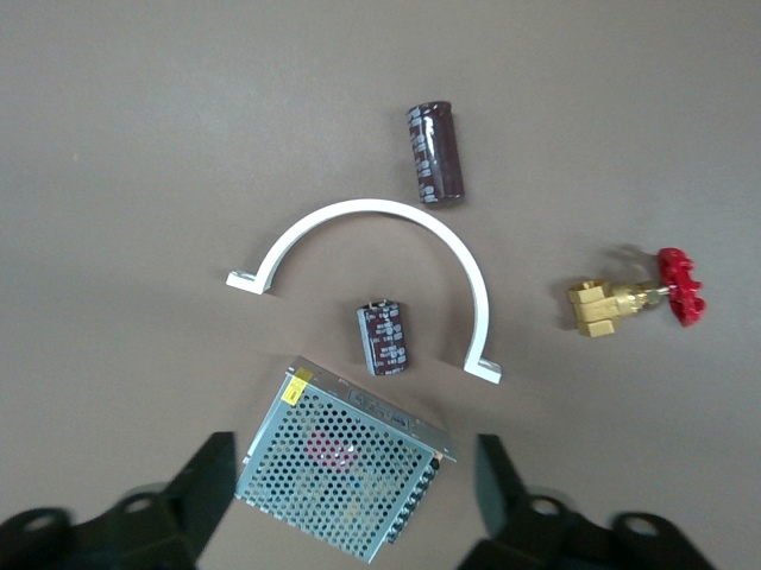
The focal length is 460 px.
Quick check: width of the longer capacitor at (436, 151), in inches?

Something like 1.1 inches.

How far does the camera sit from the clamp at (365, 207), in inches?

12.0 inches or so.

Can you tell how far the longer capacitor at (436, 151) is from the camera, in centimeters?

Close to 29.2 centimeters.

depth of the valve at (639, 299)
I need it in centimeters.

Looks like 30.0 centimeters.

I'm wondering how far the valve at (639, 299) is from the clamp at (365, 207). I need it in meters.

~0.189 meters

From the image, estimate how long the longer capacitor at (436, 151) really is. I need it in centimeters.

My estimate is 6.4 centimeters.

